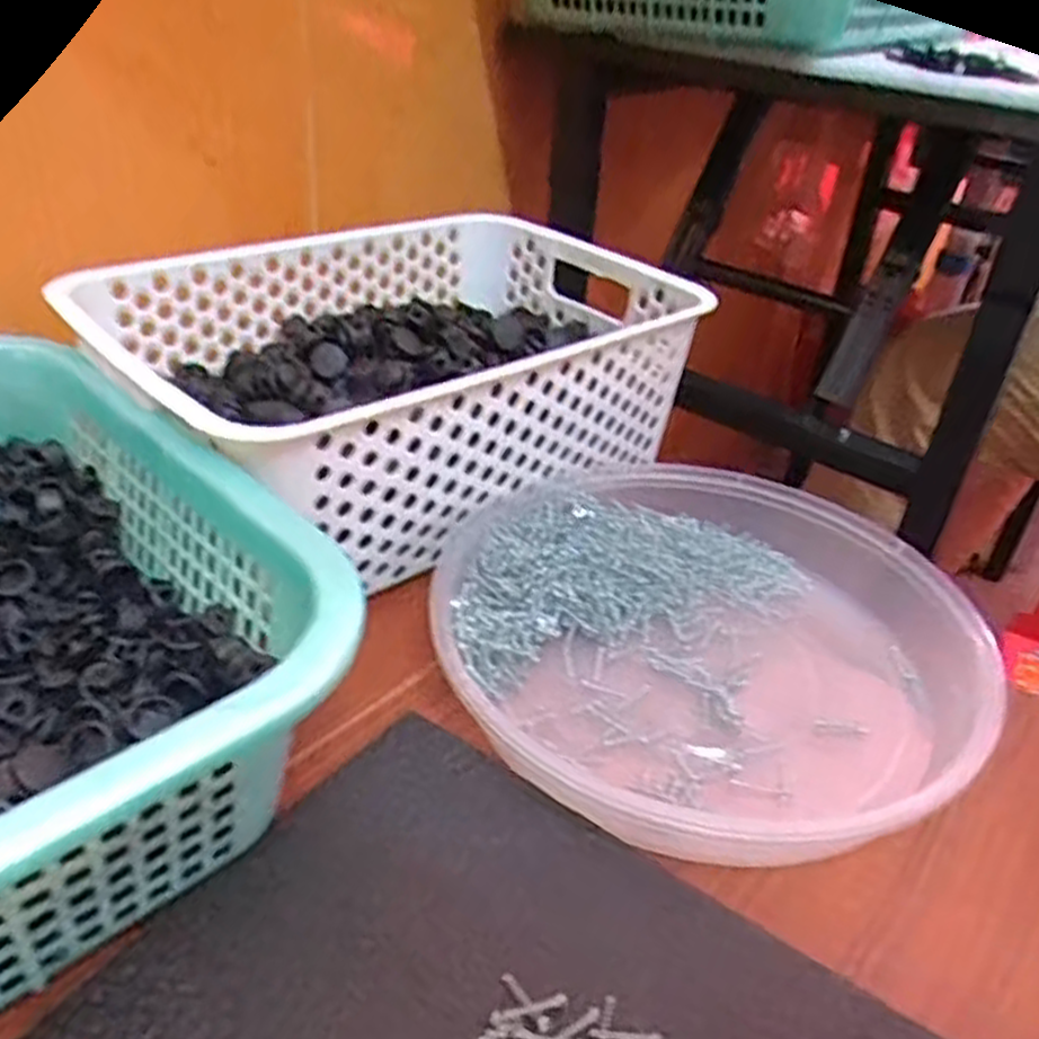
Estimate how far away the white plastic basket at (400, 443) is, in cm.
50.0
